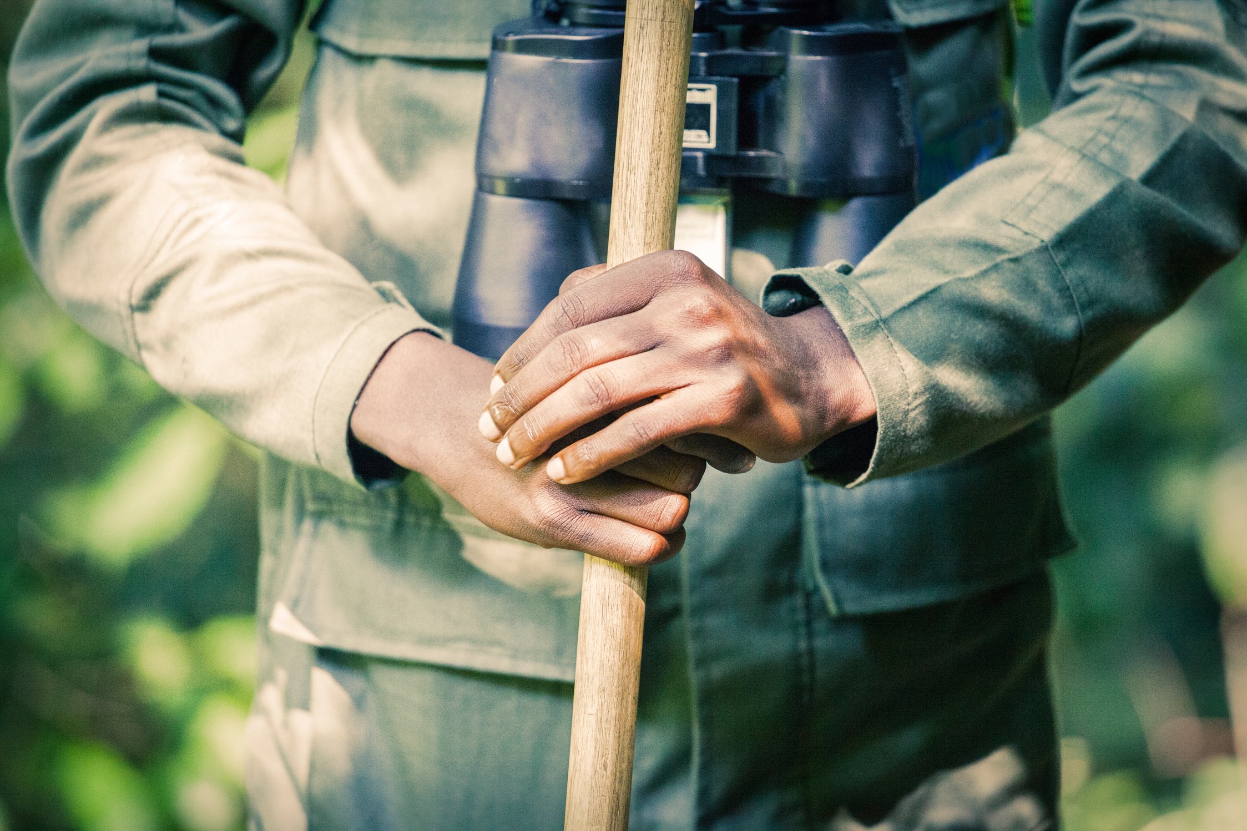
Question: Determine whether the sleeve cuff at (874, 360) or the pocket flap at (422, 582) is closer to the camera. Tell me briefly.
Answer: Closer: the sleeve cuff

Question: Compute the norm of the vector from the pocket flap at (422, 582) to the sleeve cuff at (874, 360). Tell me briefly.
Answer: Roughly 246 millimeters in a straight line.

